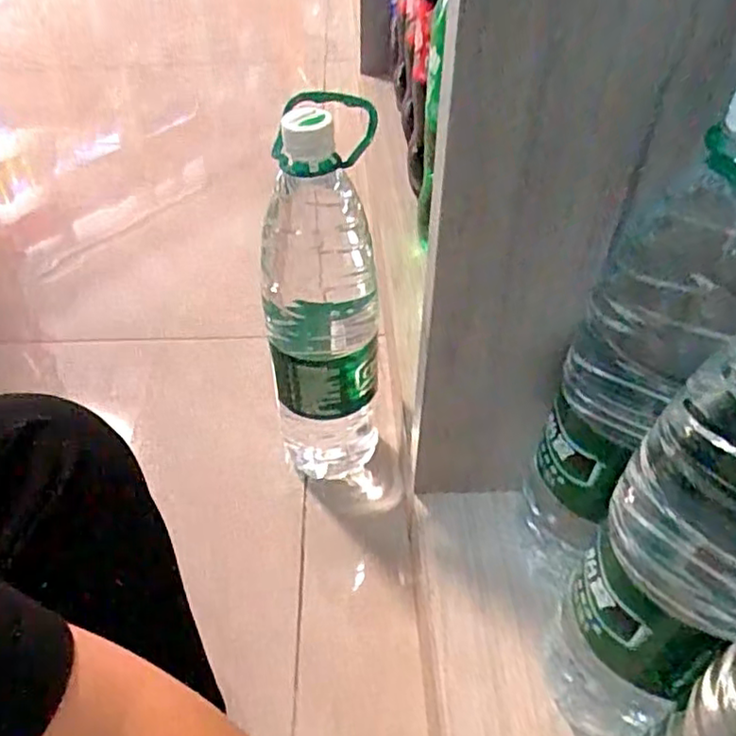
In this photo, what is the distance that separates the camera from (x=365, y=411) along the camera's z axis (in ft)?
1.919

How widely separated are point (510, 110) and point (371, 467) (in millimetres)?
399

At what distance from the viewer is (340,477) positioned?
1.971 feet

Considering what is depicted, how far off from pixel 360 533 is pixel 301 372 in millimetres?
181

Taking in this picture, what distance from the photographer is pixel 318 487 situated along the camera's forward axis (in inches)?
23.52

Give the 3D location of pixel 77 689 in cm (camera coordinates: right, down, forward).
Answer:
(-10.0, 11.0, 21.8)

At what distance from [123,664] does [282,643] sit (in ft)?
0.998

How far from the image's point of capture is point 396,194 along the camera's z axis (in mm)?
838

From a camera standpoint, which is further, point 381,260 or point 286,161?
point 381,260

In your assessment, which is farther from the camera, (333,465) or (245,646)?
(333,465)

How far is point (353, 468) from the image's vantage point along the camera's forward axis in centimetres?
60.2

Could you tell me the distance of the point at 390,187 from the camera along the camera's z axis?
824 millimetres

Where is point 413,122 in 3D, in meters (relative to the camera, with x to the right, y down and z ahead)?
(0.051, -0.280, 0.745)

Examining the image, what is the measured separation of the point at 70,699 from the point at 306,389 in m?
0.307

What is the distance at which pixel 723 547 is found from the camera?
26.8 cm

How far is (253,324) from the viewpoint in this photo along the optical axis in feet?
2.383

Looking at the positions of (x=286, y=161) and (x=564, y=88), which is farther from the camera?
(x=286, y=161)

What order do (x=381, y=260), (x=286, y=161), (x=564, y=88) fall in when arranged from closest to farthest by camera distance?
(x=564, y=88) → (x=286, y=161) → (x=381, y=260)

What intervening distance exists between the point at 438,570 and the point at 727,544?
0.229m

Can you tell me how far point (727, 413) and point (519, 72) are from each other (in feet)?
0.538

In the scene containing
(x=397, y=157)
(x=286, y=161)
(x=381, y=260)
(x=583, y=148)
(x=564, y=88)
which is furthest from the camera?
(x=397, y=157)

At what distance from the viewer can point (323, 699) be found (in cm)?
53.9

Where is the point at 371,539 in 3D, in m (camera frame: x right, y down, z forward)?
(0.003, 0.154, 0.589)
